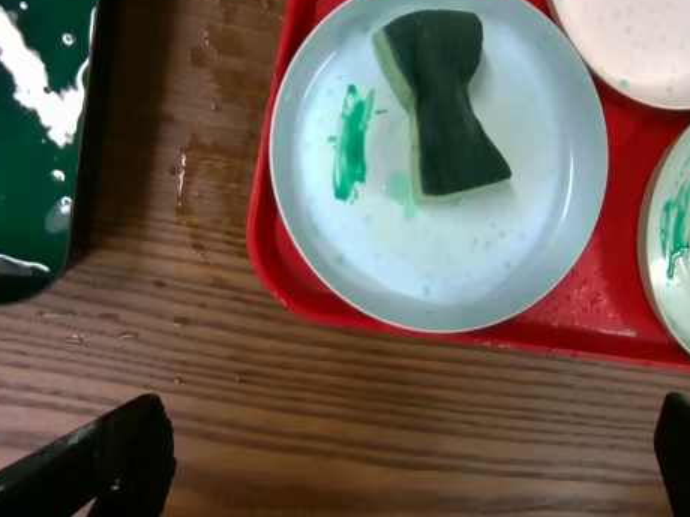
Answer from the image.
Input: So, the red tray located at (591, 321) or the green sponge, which would you say is closer to the gripper's fingertips?
Output: green sponge
Input: which object is farther from the fingertips, the white plate located at (441, 270) or the dark green tray located at (5, 171)? just the name please.
Output: dark green tray
